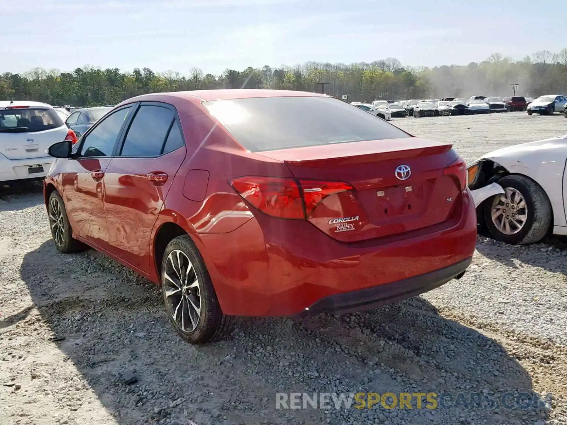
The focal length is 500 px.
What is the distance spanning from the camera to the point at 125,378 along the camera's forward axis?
2967 mm

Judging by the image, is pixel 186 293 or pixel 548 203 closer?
pixel 186 293

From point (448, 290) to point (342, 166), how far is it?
2009 mm

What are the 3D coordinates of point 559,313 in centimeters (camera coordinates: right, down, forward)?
(200, 73, 365)

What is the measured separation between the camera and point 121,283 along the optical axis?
15.0 ft

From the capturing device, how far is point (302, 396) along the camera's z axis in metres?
2.73

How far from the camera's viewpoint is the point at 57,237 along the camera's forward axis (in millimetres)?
5559

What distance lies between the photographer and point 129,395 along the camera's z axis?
280cm

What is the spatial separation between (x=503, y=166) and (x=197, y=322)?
12.1 ft

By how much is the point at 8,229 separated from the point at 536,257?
6.45 meters

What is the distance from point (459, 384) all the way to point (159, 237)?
2.13m

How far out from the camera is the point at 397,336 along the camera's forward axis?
3.33 metres

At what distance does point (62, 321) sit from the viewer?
382 cm

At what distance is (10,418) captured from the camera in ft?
8.66

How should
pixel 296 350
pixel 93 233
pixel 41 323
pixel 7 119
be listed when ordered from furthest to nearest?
pixel 7 119 → pixel 93 233 → pixel 41 323 → pixel 296 350

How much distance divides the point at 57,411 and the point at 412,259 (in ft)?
6.87

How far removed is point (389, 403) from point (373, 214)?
39.2 inches

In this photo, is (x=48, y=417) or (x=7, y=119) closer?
(x=48, y=417)

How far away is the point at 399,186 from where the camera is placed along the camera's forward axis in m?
2.83

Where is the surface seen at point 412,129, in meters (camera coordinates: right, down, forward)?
(7.38, -4.74, 28.91)

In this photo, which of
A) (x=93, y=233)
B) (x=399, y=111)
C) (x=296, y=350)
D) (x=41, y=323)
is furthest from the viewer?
(x=399, y=111)

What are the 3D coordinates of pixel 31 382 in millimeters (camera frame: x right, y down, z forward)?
(-1494, 1006, 2986)

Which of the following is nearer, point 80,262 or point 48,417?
point 48,417
